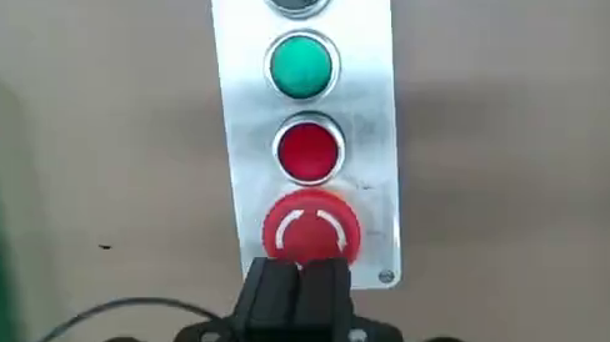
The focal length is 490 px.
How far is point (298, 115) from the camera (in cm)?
19.3
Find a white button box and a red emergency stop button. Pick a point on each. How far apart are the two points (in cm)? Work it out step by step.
White button box: pixel (369, 76), depth ≈ 19.3 cm
Red emergency stop button: pixel (313, 231), depth ≈ 18.6 cm
Gap in the image plane ≈ 6.4 cm
Depth gap = 19.3 − 18.6 = 0.7 cm
Total distance = √(gap in the image plane² + depth gap²) = √(6.4² + 0.7²) = 6.4 cm
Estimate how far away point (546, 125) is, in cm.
26.3
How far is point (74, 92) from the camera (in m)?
0.274
